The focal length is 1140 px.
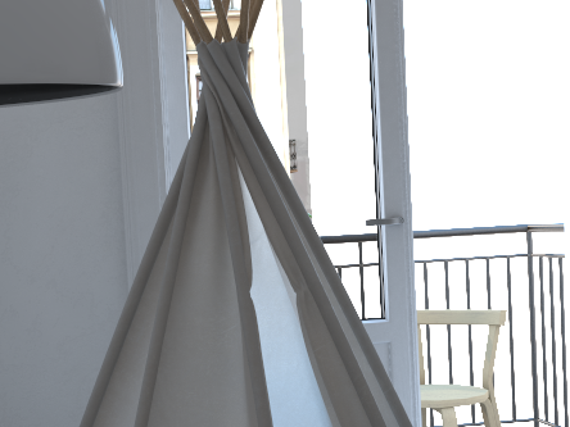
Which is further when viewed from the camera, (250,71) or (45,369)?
(250,71)

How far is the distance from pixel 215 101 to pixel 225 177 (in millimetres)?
157

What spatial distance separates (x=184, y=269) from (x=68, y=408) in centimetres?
83

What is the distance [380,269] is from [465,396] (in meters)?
1.12

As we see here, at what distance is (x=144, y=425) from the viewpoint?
1904mm

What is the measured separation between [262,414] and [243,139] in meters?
0.52

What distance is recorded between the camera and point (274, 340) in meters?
2.29

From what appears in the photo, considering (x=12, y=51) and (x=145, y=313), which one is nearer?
(x=12, y=51)

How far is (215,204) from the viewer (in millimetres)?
2078

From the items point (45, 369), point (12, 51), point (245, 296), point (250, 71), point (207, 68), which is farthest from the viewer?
point (250, 71)

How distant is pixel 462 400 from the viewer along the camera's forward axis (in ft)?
12.9

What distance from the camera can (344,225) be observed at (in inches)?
118

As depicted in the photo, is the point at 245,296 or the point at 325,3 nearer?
the point at 245,296

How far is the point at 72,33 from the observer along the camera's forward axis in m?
0.37

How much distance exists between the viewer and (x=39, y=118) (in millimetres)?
2708

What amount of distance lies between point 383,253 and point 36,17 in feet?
8.84

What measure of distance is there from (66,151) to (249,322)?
0.98 m

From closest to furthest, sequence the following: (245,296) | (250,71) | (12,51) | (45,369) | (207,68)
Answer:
(12,51), (245,296), (207,68), (45,369), (250,71)

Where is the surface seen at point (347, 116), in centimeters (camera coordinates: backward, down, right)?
(-301, -25, 16)

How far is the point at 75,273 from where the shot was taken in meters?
2.72

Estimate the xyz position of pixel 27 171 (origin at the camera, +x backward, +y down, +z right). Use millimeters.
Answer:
(-2700, -103, -617)

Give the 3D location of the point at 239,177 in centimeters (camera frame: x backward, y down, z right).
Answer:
(-218, -7, -9)

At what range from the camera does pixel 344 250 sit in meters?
3.00
